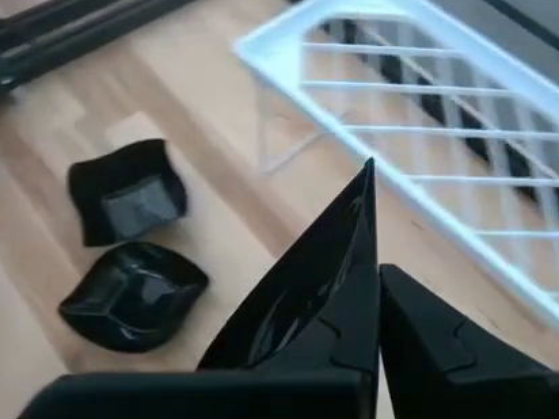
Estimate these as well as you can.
(1) What is the true 3D distance from the surface at (x=466, y=200) to the surface at (x=177, y=213)? Give it in millimeters. Roughly is fine. Digits only.
Solution: 263
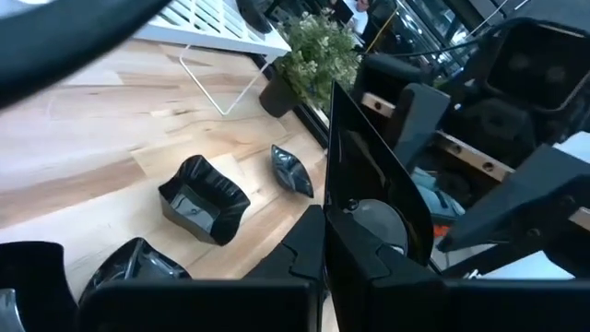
(2) What is the true 3D distance from the surface at (x=71, y=230) to the surface at (x=97, y=253)? Give it in millimeters. Roughly is fine. Digits only.
Solution: 28
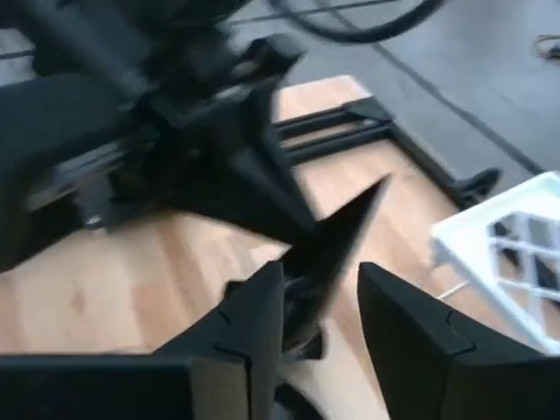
(3) What is the true 3D distance from the surface at (x=225, y=403) to the surface at (x=61, y=120)? Give it in millimeters. Roughly is fine. Digits only.
Solution: 104
